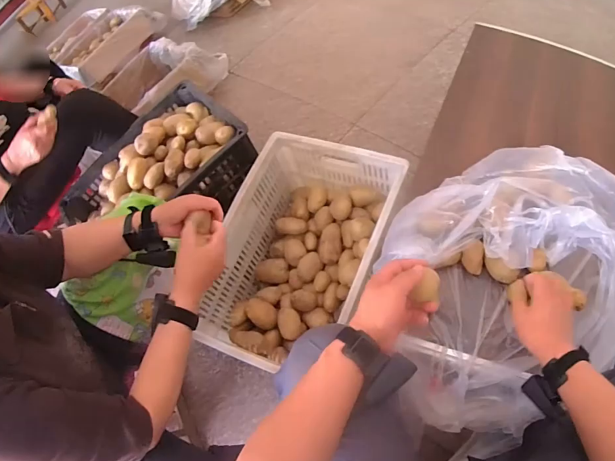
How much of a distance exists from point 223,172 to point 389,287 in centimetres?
57.8

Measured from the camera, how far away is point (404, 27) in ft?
4.549

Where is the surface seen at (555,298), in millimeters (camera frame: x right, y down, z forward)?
(337, 84, 473)

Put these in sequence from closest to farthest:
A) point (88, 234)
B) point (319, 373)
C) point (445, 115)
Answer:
point (319, 373) → point (88, 234) → point (445, 115)

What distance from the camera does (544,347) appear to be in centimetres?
43.3

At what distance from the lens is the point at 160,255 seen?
69.0 centimetres

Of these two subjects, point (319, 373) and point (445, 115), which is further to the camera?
point (445, 115)

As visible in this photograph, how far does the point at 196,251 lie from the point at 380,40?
1.139 m

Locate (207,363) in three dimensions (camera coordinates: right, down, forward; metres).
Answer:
(-0.266, 0.328, 0.978)

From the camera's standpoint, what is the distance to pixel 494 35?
949mm

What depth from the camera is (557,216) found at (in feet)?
1.802

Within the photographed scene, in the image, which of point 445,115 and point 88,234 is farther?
point 445,115

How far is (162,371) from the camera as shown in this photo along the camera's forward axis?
20.12 inches

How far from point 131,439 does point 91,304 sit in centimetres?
33.4

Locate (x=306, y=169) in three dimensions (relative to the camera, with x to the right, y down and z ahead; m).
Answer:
(-0.005, -0.143, 0.947)

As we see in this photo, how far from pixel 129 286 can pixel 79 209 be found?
1.422ft

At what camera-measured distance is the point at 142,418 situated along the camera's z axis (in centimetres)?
44.6

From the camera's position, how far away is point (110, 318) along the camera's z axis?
2.298ft

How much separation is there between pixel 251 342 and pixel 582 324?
0.646 m

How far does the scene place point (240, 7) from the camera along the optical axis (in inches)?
65.31

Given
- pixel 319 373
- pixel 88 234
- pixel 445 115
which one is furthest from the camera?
pixel 445 115

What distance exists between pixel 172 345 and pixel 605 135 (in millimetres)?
963
